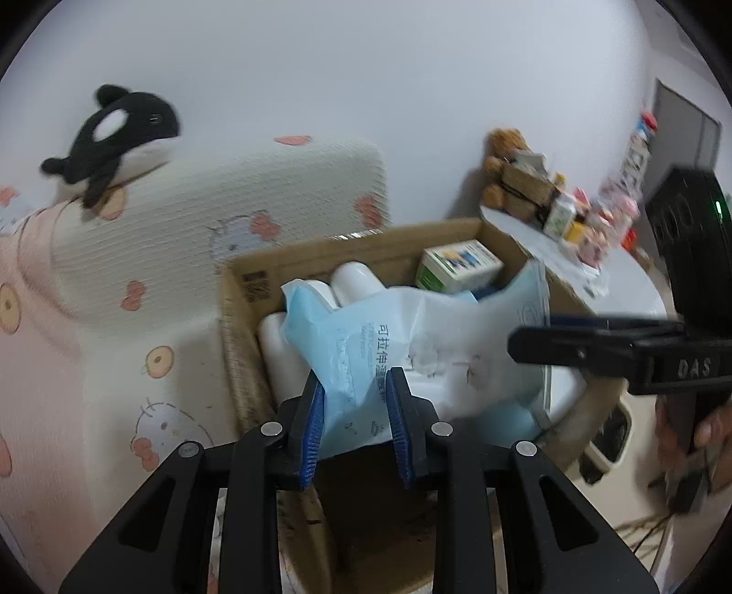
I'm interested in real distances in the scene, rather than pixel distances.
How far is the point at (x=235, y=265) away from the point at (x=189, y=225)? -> 166 mm
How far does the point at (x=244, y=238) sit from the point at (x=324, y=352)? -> 313 mm
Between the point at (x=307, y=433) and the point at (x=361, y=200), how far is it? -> 390 mm
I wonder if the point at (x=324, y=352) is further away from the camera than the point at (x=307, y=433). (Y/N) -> Y
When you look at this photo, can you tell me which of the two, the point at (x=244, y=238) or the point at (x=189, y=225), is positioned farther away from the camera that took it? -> the point at (x=244, y=238)
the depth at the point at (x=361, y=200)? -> 411 mm
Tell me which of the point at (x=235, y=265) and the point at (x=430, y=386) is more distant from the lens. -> the point at (x=235, y=265)
